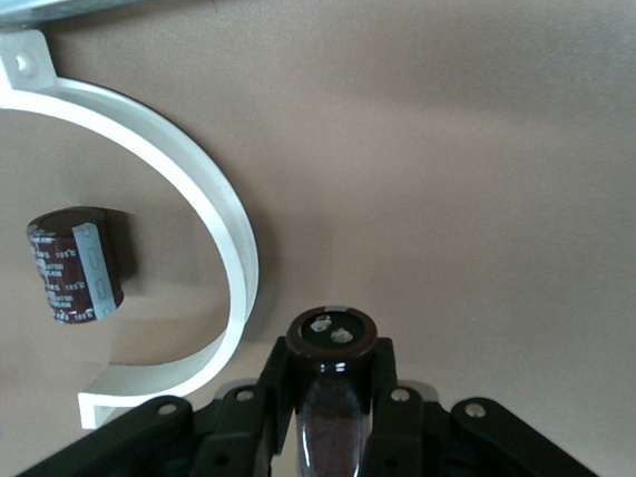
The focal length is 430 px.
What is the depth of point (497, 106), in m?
0.172
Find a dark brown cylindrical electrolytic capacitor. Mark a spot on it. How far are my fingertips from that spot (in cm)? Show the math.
Where the fingertips would meet: at (332, 377), depth ≈ 16.4 cm
Dark brown cylindrical electrolytic capacitor: at (68, 237), depth ≈ 17.8 cm
Forward = object depth − fingertip depth = 17.8 − 16.4 = 1.4 cm
Right of the fingertips ≈ -11.1 cm
Down from the fingertips ≈ -5.2 cm
Total distance = √(forward² + right² + down²) = √(1.4² + (-11.1)² + (-5.2)²) = 12.3 cm
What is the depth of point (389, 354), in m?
0.147
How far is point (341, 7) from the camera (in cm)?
16.0
